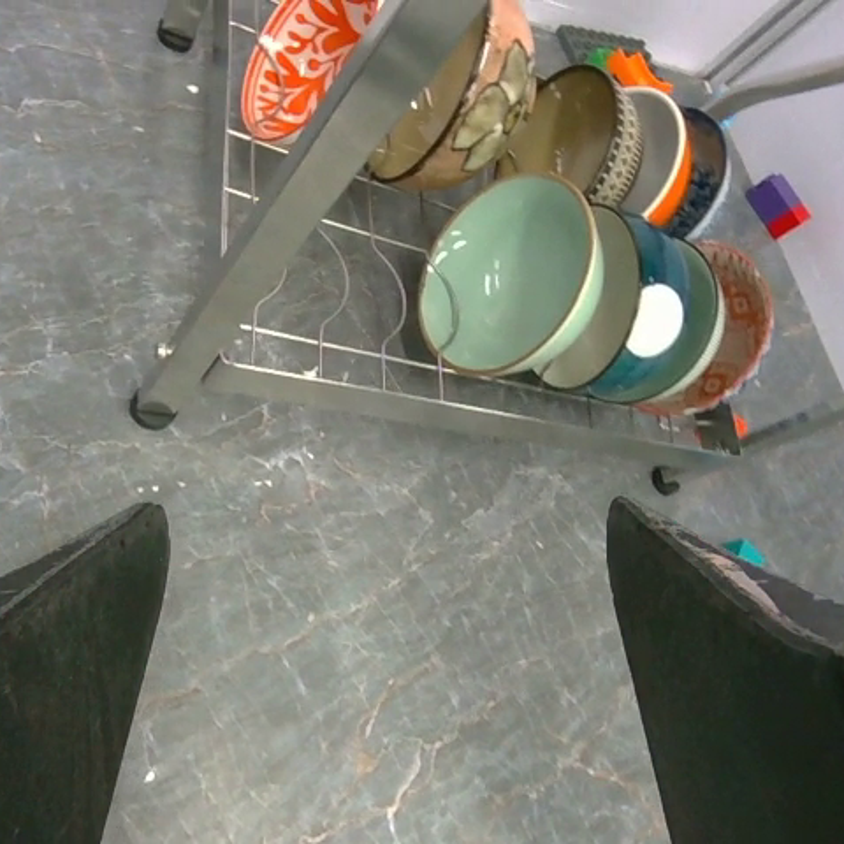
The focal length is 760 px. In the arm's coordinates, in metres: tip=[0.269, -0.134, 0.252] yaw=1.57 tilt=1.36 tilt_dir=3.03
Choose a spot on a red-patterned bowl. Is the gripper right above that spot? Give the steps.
Red-patterned bowl: at (741, 282)
Going straight down, the gripper lands at: (127, 674)
Offset right in the image ≈ 0.296 m
Offset up in the image ≈ 0.226 m
Image right, in the arm's axes = (cos(yaw), sin(yaw)) = (cos(1.57), sin(1.57)) = (0.001, 1.000)
Image up, in the arm's axes = (-sin(yaw), cos(yaw)) = (-1.000, 0.001)
Move = offset right × image right + offset up × image up = 0.296 × (0.001, 1.000) + 0.226 × (-1.000, 0.001) = (-0.226, 0.296) m
Target = tip + move = (0.269, -0.134) + (-0.226, 0.296) = (0.043, 0.162) m
Distance to move = √((-0.226)² + 0.296²) = 0.372 m
Lined up (within 0.02 m)? 0.372 ≥ 0.02, so no
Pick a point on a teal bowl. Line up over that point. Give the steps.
Teal bowl: at (514, 273)
Going straight down, the gripper lands at: (127, 674)
Offset right in the image ≈ 0.167 m
Offset up in the image ≈ 0.221 m
Image right, in the arm's axes = (cos(yaw), sin(yaw)) = (cos(1.57), sin(1.57)) = (0.001, 1.000)
Image up, in the arm's axes = (-sin(yaw), cos(yaw)) = (-1.000, 0.001)
Move = offset right × image right + offset up × image up = 0.167 × (0.001, 1.000) + 0.221 × (-1.000, 0.001) = (-0.221, 0.167) m
Target = tip + move = (0.269, -0.134) + (-0.221, 0.167) = (0.048, 0.033) m
Distance to move = √((-0.221)² + 0.167²) = 0.277 m
Lined up already (within 0.02 m)? 0.277 ≥ 0.02, so no
